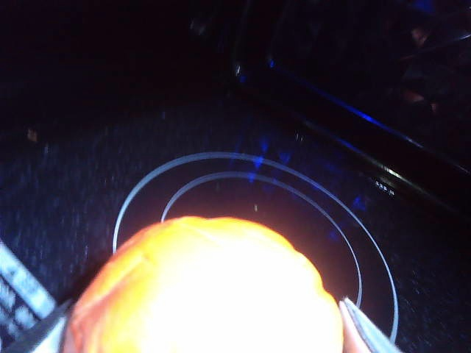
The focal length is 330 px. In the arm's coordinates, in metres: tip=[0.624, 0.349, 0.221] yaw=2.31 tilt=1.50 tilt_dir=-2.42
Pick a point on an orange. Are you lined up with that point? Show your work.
Orange: at (213, 279)
Where the gripper would land, going straight down: (208, 305)
Offset right in the picture ≈ -0.004 m
Offset up in the picture ≈ -0.007 m, after correcting for the viewing angle (in raw pixels, the point is above the landing spot)
Picture right, in the arm's axes = (cos(yaw), sin(yaw)) = (cos(2.31), sin(2.31)) = (-0.674, 0.739)
Picture up, in the arm's axes = (-sin(yaw), cos(yaw)) = (-0.739, -0.674)
Move = offset right × picture right + offset up × picture up = -0.004 × (-0.674, 0.739) + (-0.007) × (-0.739, -0.674) = (0.008, 0.002) m
Goal = tip + move = (0.624, 0.349) + (0.008, 0.002) = (0.632, 0.351) m
Distance to move = √(0.008² + 0.002²) = 0.008 m
Lined up (within 0.02 m)? 0.008 < 0.02, so yes
